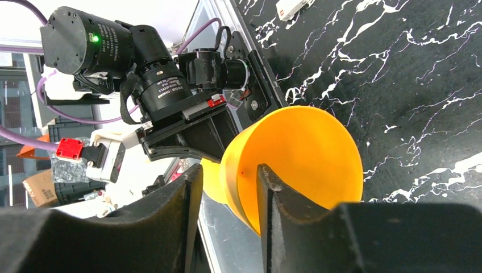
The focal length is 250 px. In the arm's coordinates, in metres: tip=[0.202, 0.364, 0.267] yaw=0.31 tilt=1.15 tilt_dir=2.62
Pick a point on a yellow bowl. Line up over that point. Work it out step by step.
Yellow bowl: pixel (298, 140)
Going straight down, the gripper lands at: (286, 158)
Gap right in the image ≈ 0.005 m
Gap up in the image ≈ 0.013 m
Image right, in the arm's axes = (cos(yaw), sin(yaw)) = (cos(0.31), sin(0.31)) = (0.952, 0.305)
Image up, in the arm's axes = (-sin(yaw), cos(yaw)) = (-0.305, 0.952)
Move = gap right × image right + gap up × image up = 0.005 × (0.952, 0.305) + 0.013 × (-0.305, 0.952) = (0.001, 0.014) m
Goal = tip + move = (0.202, 0.364) + (0.001, 0.014) = (0.203, 0.378) m
Distance to move = √(0.001² + 0.014²) = 0.014 m
Already lined up (within 0.02 m)? 0.014 < 0.02, so yes
